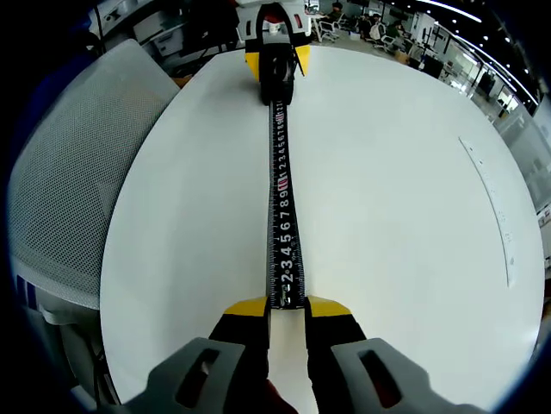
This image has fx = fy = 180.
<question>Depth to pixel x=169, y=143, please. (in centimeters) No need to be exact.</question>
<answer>21 centimeters.</answer>
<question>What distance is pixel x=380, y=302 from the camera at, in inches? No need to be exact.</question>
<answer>5 inches.</answer>
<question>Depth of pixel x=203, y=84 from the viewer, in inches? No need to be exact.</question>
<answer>11 inches.</answer>
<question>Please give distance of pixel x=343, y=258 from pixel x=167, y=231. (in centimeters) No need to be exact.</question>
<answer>16 centimeters.</answer>
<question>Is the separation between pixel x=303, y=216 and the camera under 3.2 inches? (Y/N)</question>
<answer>N.</answer>
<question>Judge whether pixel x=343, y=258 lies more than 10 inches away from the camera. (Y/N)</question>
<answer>N.</answer>
